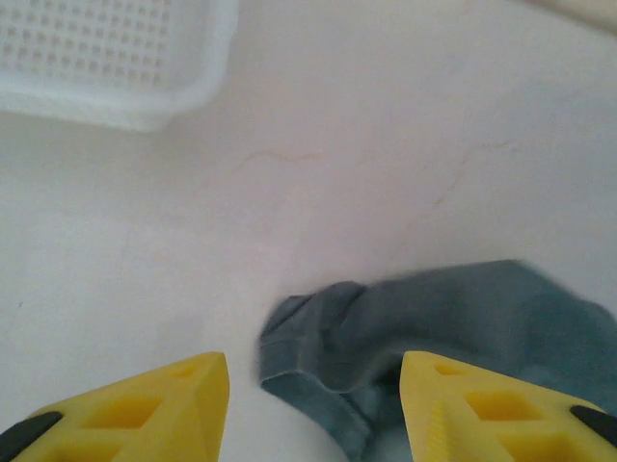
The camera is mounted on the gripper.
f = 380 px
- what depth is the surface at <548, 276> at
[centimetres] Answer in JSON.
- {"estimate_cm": 39.5}
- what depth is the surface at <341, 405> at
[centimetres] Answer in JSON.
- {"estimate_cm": 27.8}
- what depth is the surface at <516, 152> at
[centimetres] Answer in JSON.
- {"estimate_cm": 42.3}
